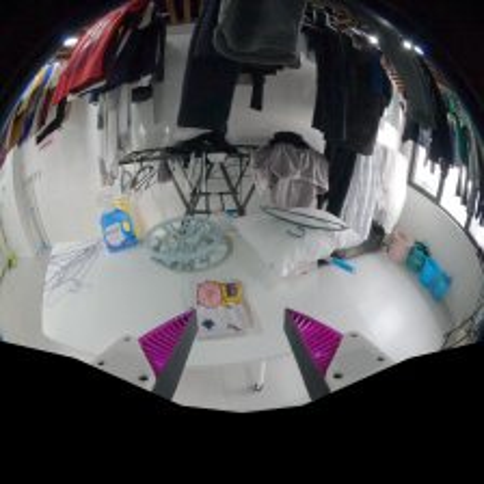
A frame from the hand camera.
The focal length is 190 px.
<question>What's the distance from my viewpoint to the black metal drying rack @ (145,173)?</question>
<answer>45.9 in</answer>
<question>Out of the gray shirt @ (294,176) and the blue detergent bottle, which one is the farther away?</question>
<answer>The gray shirt</answer>
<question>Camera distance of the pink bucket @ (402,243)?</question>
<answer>74.4 in</answer>
